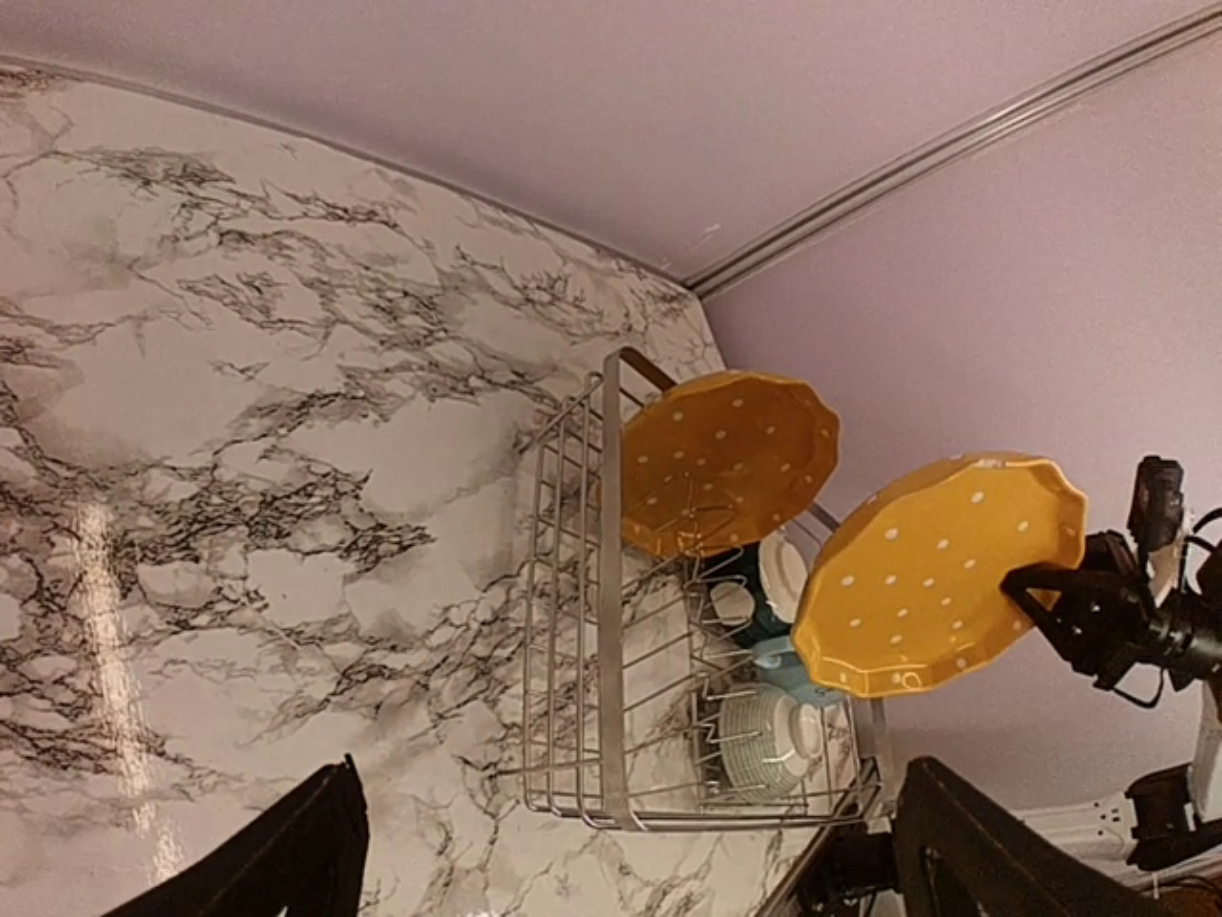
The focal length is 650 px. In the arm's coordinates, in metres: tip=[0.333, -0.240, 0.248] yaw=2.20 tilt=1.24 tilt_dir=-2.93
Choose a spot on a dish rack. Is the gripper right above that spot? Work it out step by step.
Dish rack: pixel (608, 677)
Where the gripper would land: (213, 799)
Offset right in the picture ≈ 0.144 m
Offset up in the picture ≈ 0.083 m
Picture right, in the arm's axes = (cos(yaw), sin(yaw)) = (cos(2.20), sin(2.20)) = (-0.589, 0.808)
Picture up, in the arm's axes = (-sin(yaw), cos(yaw)) = (-0.808, -0.589)
Move = offset right · picture right + offset up · picture up = 0.144 · (-0.589, 0.808) + 0.083 · (-0.808, -0.589) = (-0.152, 0.067) m
Target = tip + move = (0.333, -0.240) + (-0.152, 0.067) = (0.181, -0.173) m
Distance to move = √((-0.152)² + 0.067²) = 0.166 m
Lined up (within 0.02 m)? 0.166 ≥ 0.02, so no
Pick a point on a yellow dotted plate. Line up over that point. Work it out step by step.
Yellow dotted plate: pixel (905, 610)
Where the gripper would land: (213, 799)
Offset right in the picture ≈ 0.282 m
Offset up in the picture ≈ 0.125 m
Picture right, in the arm's axes = (cos(yaw), sin(yaw)) = (cos(2.20), sin(2.20)) = (-0.589, 0.808)
Picture up, in the arm's axes = (-sin(yaw), cos(yaw)) = (-0.808, -0.589)
Move = offset right · picture right + offset up · picture up = 0.282 · (-0.589, 0.808) + 0.125 · (-0.808, -0.589) = (-0.267, 0.154) m
Target = tip + move = (0.333, -0.240) + (-0.267, 0.154) = (0.066, -0.086) m
Distance to move = √((-0.267)² + 0.154²) = 0.308 m
Already lined up (within 0.02 m)? 0.308 ≥ 0.02, so no
